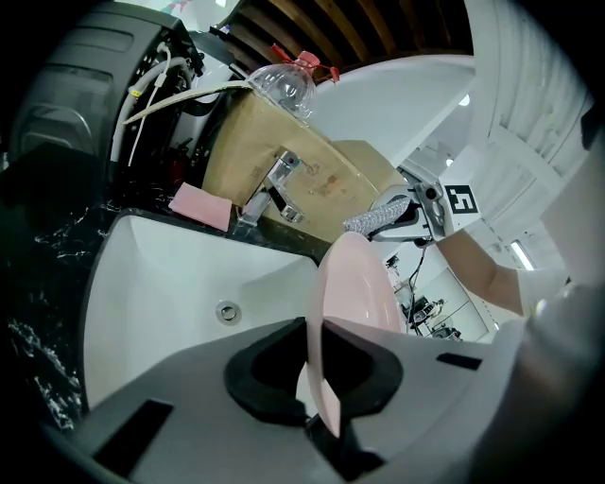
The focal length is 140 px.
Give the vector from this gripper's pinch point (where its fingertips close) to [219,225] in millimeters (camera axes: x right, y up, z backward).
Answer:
(-157, 87, -119)

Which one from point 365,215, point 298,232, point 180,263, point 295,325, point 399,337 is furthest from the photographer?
point 298,232

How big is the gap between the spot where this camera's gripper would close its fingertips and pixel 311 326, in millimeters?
15

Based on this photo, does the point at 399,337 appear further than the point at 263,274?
No

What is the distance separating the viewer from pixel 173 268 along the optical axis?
0.214m

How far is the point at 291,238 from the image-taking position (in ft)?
1.364

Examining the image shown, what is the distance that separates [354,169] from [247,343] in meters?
0.408

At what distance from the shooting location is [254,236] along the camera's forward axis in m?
0.296

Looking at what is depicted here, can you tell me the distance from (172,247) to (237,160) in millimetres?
207

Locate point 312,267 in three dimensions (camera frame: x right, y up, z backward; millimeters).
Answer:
(22, -69, -418)

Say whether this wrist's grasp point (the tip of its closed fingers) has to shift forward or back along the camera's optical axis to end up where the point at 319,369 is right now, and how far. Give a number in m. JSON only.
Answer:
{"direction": "back", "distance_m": 0.025}

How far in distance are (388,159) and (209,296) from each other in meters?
1.044

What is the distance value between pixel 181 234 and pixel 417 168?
18.681 feet

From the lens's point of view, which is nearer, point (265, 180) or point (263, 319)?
point (265, 180)

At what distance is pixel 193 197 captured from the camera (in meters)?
0.221

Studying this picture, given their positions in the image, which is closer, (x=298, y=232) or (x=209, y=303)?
(x=209, y=303)

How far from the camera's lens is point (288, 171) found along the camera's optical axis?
0.840 ft

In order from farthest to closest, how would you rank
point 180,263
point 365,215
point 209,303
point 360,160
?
point 360,160
point 209,303
point 180,263
point 365,215

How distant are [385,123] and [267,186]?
108.6 cm

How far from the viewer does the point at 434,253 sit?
12.046 feet

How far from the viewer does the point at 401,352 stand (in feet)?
0.157

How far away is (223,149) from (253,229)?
185 millimetres

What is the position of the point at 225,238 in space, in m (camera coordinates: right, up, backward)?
(-0.150, 0.012, -0.250)

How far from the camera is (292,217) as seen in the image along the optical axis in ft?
0.682

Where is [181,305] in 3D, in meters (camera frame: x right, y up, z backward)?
(-0.245, -0.121, -0.218)

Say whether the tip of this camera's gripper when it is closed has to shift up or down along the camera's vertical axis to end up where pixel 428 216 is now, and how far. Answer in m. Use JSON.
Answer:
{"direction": "up", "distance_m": 0.100}

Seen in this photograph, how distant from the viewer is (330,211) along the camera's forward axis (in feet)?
1.491
